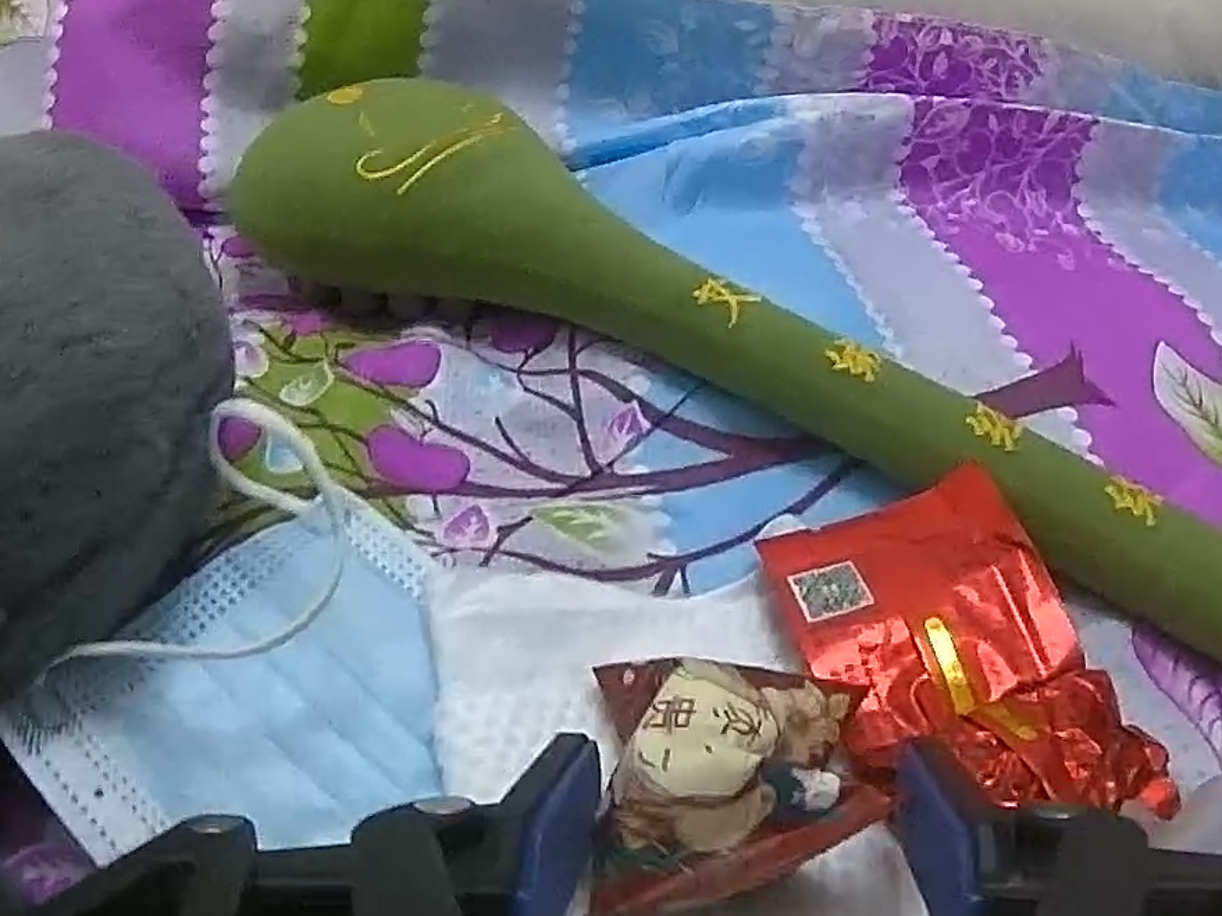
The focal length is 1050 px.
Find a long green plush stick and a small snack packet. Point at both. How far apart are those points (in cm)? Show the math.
Long green plush stick: pixel (424, 188), depth ≈ 28.3 cm
Small snack packet: pixel (726, 790), depth ≈ 14.7 cm
Gap in the image plane ≈ 16.4 cm
Depth gap = 28.3 - 14.7 = 13.6 cm
Straight-line distance = √(gap in the image plane² + depth gap²) = √(16.4² + 13.6²) = 21.3 cm
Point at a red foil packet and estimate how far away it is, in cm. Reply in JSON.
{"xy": [927, 602], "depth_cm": 22.0}
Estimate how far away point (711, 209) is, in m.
0.346
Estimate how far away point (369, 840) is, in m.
0.090
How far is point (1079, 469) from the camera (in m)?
0.242
